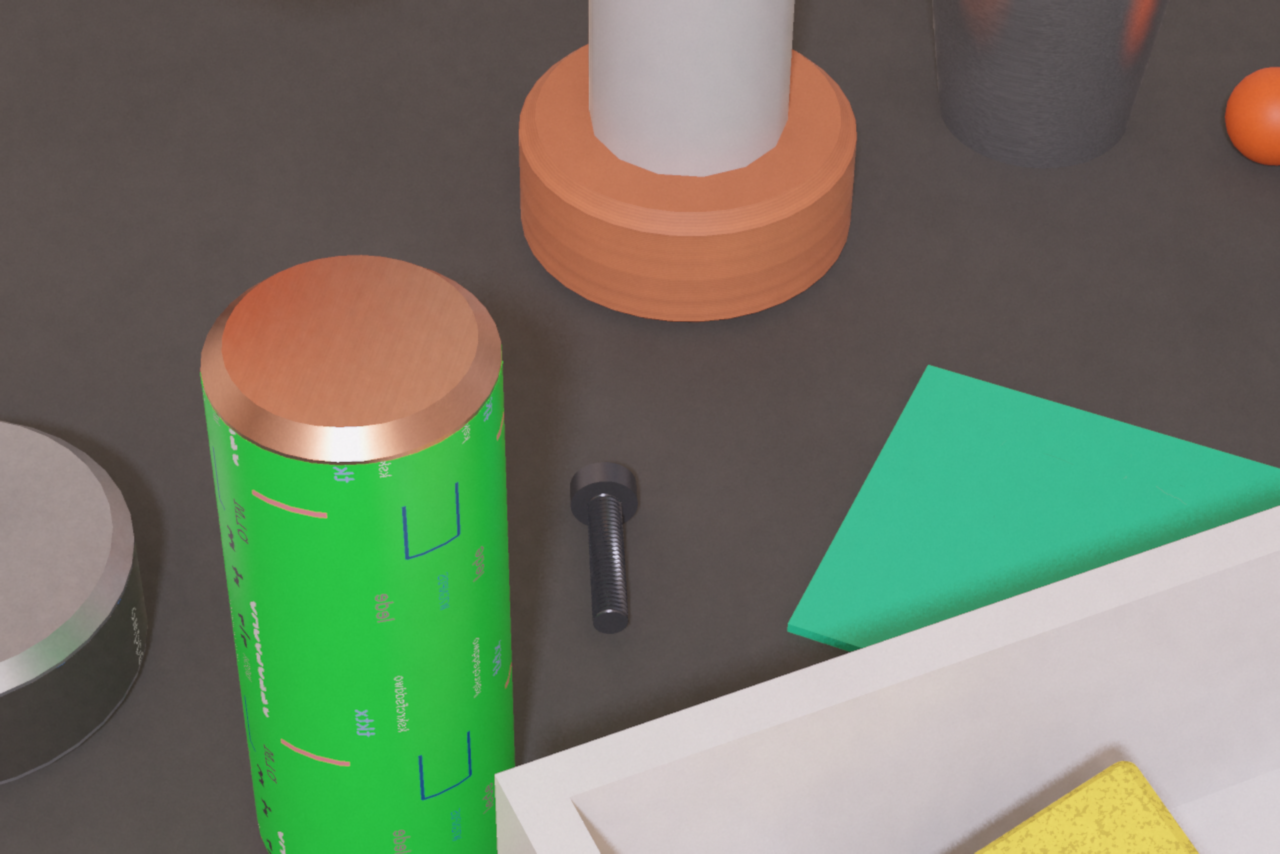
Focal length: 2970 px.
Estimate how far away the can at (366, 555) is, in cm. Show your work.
Actual size ≈ 5.2 cm
Edges: (224, 560), (507, 551)
Size in pixels = √((507 − 224)² + (560 − 551)²) = 283 px
Depth = focal length × actual size / size in pixels = 2970 × 5.2 / 283 = 54.6 cm
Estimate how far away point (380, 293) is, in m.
0.53
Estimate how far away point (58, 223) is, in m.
0.75
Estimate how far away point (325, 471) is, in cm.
50.6
